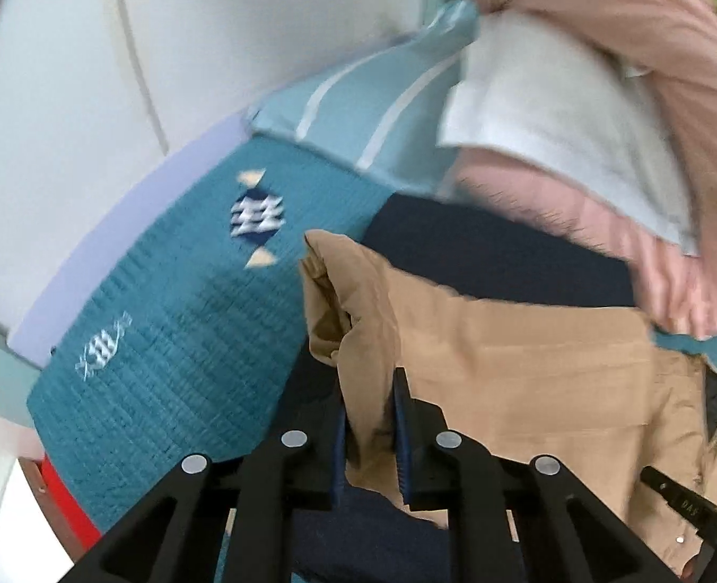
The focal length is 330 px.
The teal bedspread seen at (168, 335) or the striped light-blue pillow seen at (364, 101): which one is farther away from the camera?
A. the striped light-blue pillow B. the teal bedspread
A. the striped light-blue pillow
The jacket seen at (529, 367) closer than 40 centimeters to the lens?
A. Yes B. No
A. Yes
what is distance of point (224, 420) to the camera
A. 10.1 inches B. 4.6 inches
A. 10.1 inches
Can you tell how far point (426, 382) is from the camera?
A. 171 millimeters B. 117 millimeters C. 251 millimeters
A. 171 millimeters
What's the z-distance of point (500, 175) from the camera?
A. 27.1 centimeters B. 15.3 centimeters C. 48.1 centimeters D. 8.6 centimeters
A. 27.1 centimeters
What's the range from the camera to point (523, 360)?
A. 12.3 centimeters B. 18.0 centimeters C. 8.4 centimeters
B. 18.0 centimeters
